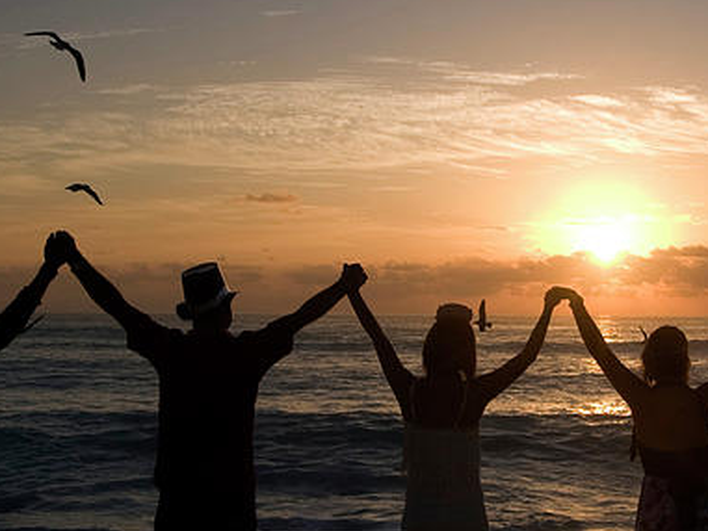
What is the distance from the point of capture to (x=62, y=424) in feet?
83.5

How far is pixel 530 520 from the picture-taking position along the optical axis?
48.8 ft

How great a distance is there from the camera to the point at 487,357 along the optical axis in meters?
50.3

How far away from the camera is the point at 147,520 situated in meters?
14.8

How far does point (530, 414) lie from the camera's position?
1016 inches

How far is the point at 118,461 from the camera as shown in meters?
21.4

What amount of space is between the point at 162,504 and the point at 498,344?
59520mm

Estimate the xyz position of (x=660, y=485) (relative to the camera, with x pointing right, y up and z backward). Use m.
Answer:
(1.43, -1.04, -5.43)

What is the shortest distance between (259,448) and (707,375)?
84.2 ft

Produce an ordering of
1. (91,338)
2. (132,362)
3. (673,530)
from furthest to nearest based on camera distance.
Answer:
1. (91,338)
2. (132,362)
3. (673,530)

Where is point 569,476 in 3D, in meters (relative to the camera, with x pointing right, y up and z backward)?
(3.50, -3.45, -19.10)

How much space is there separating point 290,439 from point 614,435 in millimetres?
6235

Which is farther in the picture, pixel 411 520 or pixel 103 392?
pixel 103 392

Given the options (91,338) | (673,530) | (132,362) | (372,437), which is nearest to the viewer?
(673,530)

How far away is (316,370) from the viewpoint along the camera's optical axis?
39605 mm

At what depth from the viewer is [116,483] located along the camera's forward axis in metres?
18.9

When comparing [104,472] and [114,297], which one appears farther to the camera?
[104,472]

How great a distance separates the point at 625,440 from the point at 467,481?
1763cm

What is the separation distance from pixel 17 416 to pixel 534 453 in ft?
38.4

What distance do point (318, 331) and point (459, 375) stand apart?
6463 cm

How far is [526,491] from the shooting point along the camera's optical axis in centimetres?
1751

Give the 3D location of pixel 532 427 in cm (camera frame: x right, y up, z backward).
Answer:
(355, -327, -2356)

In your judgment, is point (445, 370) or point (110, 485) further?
point (110, 485)
